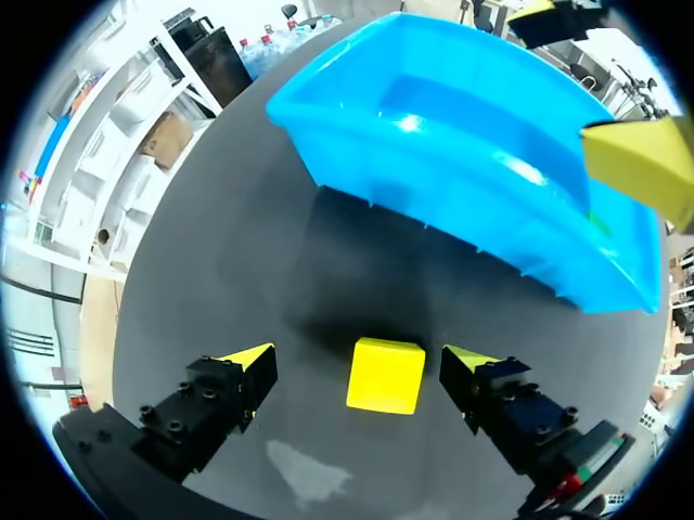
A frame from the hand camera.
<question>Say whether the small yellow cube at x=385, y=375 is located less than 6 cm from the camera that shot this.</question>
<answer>no</answer>
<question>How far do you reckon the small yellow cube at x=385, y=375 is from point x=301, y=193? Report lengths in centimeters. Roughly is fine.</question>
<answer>12 cm</answer>
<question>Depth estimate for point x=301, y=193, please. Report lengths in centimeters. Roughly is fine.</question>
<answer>14 cm</answer>
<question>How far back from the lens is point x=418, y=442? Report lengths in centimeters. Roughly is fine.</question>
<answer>10 cm</answer>
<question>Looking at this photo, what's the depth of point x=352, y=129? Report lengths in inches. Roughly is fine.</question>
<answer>3 in</answer>
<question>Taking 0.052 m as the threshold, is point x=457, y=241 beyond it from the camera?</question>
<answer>yes</answer>
